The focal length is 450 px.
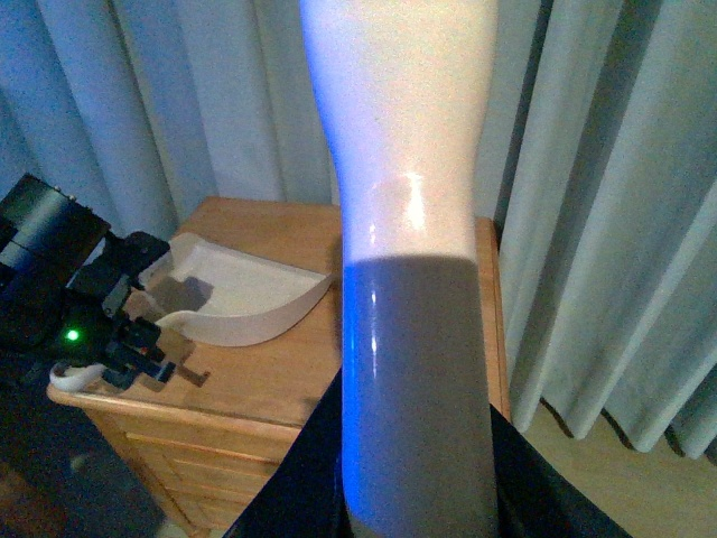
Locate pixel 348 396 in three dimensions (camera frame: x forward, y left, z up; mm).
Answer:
(70, 1, -19)

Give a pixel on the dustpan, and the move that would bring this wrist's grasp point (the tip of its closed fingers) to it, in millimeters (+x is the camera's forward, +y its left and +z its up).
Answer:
(236, 296), offset (465, 162, -7)

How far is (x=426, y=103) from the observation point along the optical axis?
76 mm

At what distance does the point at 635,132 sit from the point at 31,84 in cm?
80.0

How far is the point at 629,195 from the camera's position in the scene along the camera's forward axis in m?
0.579

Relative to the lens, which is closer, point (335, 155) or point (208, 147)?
point (335, 155)

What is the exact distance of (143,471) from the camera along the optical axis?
0.582 meters

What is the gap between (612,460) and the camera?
870mm

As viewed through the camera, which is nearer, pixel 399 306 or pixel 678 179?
pixel 399 306

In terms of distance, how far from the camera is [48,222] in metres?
0.299

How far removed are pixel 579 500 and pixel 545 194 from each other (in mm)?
611

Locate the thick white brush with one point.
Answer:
(409, 214)

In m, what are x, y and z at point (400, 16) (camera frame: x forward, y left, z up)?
(0.076, -0.007, 0.044)

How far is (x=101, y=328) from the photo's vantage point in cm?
34.2

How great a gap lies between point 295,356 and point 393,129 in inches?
17.36

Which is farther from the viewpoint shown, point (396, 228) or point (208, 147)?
point (208, 147)

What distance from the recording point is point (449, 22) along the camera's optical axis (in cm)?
7.7

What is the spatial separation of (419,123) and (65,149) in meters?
0.792

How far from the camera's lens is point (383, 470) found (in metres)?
0.064
